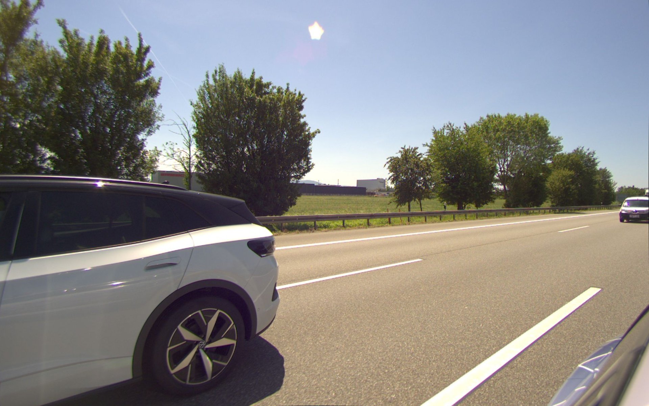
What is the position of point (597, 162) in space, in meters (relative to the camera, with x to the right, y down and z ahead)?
(53.22, -6.74, 64.40)

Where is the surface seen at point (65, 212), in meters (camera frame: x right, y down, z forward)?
(-1.69, 0.08, 2.23)

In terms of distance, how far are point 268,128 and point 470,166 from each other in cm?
2650

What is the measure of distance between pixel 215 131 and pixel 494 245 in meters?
15.0

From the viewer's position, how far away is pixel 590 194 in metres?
67.1

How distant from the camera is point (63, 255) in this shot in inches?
91.0

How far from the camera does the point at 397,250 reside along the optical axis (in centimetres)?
973

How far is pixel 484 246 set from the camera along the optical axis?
34.3ft

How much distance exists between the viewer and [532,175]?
47935 mm

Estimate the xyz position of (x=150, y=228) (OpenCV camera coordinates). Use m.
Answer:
(-1.23, 0.21, 2.44)

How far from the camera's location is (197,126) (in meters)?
20.7

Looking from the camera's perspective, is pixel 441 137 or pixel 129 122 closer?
pixel 129 122

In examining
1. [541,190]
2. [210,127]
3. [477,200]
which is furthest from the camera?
[541,190]

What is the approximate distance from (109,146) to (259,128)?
8860 millimetres

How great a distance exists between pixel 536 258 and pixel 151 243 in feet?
29.3

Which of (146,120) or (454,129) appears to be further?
(454,129)

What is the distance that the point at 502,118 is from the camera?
46.4 meters

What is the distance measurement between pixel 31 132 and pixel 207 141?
939cm

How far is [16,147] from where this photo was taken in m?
12.1

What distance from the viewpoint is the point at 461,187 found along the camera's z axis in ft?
118

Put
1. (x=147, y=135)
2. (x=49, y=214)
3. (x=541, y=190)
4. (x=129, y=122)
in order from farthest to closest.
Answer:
(x=541, y=190) > (x=147, y=135) > (x=129, y=122) > (x=49, y=214)

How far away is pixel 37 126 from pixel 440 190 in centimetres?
3591

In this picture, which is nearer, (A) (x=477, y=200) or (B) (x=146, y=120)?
(B) (x=146, y=120)
